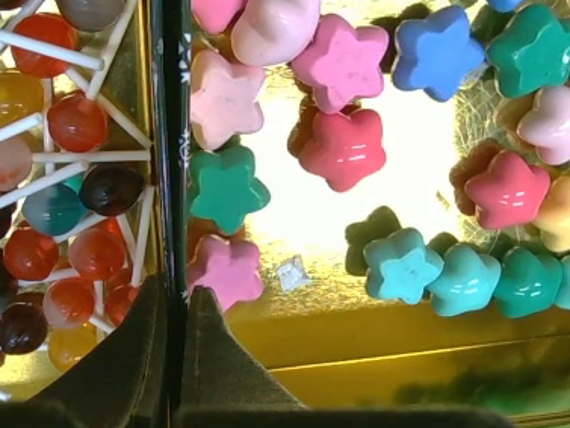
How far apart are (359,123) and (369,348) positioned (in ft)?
0.28

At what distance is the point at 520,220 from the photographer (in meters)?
0.19

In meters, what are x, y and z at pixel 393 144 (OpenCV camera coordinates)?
(0.030, -0.020, 0.174)

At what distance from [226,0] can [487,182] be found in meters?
0.10

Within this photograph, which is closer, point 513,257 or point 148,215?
point 148,215

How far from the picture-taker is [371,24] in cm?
14.6

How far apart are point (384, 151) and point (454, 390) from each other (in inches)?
3.71

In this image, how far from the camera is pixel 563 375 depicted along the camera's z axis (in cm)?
21.6

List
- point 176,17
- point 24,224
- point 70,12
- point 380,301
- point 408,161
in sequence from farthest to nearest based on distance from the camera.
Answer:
point 380,301 > point 408,161 > point 24,224 > point 70,12 > point 176,17

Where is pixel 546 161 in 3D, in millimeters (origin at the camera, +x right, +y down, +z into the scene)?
(77, -16, 185)

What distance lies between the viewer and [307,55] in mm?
140

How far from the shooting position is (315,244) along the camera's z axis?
0.597ft

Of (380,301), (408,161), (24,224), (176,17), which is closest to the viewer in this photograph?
(176,17)

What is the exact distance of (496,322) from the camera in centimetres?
21.4

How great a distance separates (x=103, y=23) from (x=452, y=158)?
107mm

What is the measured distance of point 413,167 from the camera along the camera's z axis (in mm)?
180

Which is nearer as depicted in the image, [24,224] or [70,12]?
[70,12]

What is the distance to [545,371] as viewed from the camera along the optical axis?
8.55 inches

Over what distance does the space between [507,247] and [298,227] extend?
0.07 meters

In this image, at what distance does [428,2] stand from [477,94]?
1.33 inches

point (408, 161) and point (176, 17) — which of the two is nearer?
point (176, 17)

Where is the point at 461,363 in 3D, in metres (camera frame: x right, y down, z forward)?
(0.061, 0.052, 0.214)

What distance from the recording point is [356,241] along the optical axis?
0.19 m
